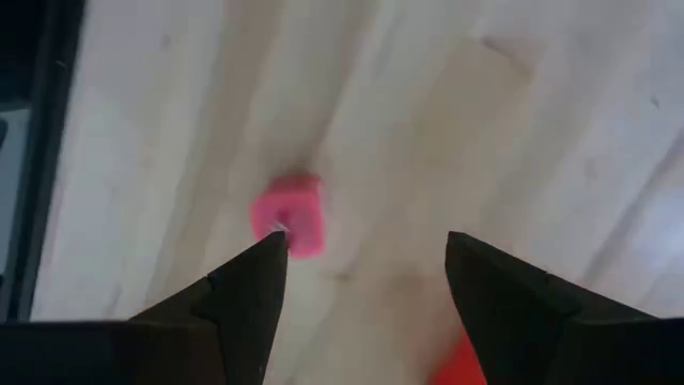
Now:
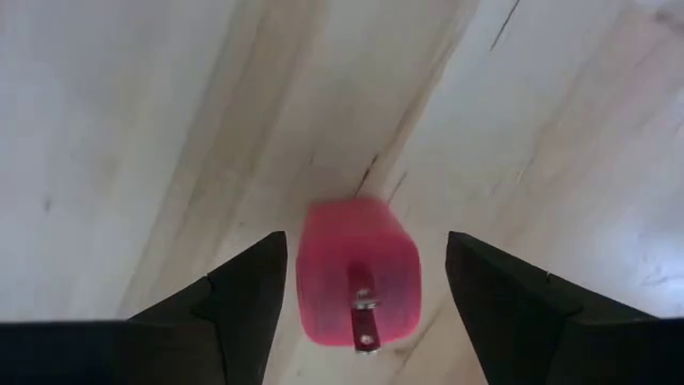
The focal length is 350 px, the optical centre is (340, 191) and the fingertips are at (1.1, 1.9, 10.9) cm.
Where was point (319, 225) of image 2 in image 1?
[268, 191]
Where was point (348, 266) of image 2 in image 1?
[277, 212]
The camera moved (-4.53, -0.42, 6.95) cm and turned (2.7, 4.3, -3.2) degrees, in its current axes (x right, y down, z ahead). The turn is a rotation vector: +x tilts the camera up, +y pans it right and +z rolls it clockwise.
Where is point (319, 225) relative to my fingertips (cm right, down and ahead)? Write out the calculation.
Same point in image 1: (268, 191)
Lens distortion: small
Without the rotation = (268, 191) rotated by (-2.7, -4.3, 3.2) degrees = (240, 203)
Shift in x = 240 − 319 = -79 px
Pixels from centre = 240 − 340 = -100 px
Depth = (focal length × move right − pixels from centre × move ahead) ÷ shift = (350 × (-4.53) − (-100) × 6.95) ÷ (-79) = (-1585.5 − (-695)) ÷ (-79) = -890.5 ÷ (-79) = 11.3 cm
Right of the camera = (x − centre x) × depth ÷ focal length = (319 − 340) × 11.3 ÷ 350 = -0.7 cm
Down from the camera = (y − centre y) × depth ÷ focal length = (225 − 191) × 11.3 ÷ 350 = 1.1 cm
Offset = (right, down, depth) − fingertips = (-0.7, 1.1, 11.3) − (1.1, 1.9, 10.9) = (-1.8, -0.8, 0.4) cm
Would closing now pinch that exact spot? maybe
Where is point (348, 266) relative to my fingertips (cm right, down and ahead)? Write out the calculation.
Same point in image 1: (277, 212)
Lens distortion: small
Without the rotation = (277, 212) rotated by (-2.7, -4.3, 3.2) degrees = (248, 225)
Shift in x = 248 − 348 = -100 px
Pixels from centre = 248 − 340 = -92 px
Depth = (focal length × move right − pixels from centre × move ahead) ÷ shift = (350 × (-4.53) − (-92) × 6.95) ÷ (-100) = (-1585.5 − (-639.4)) ÷ (-100) = -946.1 ÷ (-100) = 9.5 cm
Right of the camera = (x − centre x) × depth ÷ focal length = (348 − 340) × 9.5 ÷ 350 = 0.2 cm
Down from the camera = (y − centre y) × depth ÷ focal length = (266 − 191) × 9.5 ÷ 350 = 2.0 cm
Offset = (right, down, depth) − fingertips = (0.2, 2.0, 9.5) − (1.1, 1.9, 10.9) = (-0.9, 0.1, -1.4) cm
Would closing now pinch that exact spot? yes
